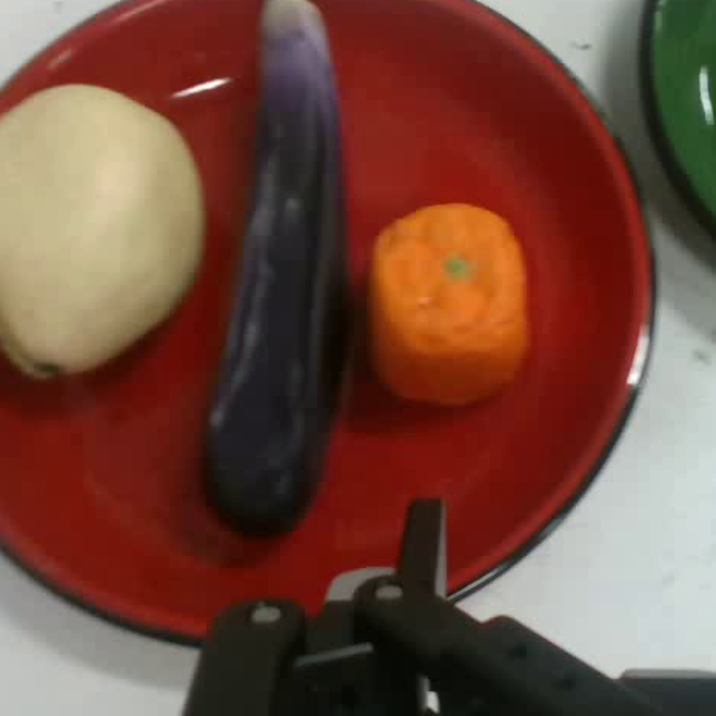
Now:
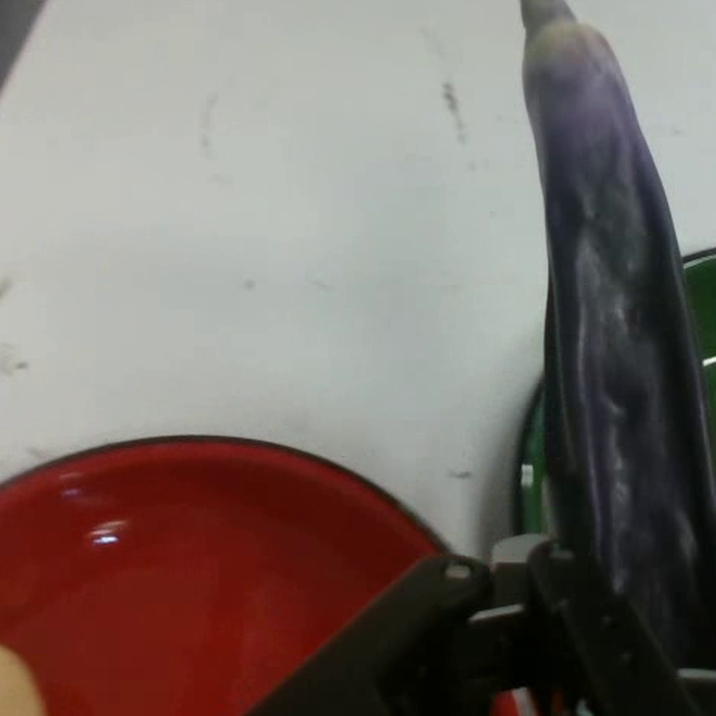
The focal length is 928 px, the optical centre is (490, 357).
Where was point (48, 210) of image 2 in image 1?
out of view
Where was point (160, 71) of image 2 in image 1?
out of view
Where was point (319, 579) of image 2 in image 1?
[443, 114]
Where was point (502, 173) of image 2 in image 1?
out of view
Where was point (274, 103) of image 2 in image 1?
out of view
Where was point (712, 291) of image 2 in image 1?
out of view
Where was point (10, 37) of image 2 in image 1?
out of view
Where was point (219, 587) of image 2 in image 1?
[349, 114]
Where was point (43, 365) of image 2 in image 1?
out of view
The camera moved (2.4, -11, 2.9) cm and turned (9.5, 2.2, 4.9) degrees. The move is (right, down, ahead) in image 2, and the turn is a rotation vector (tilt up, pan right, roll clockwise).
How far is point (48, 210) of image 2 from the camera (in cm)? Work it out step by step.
In image 1: out of view, so can't triangulate
Estimated depth ≈ 41.9 cm
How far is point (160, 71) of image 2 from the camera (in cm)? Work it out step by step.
In image 1: out of view, so can't triangulate
Estimated depth ≈ 46.1 cm
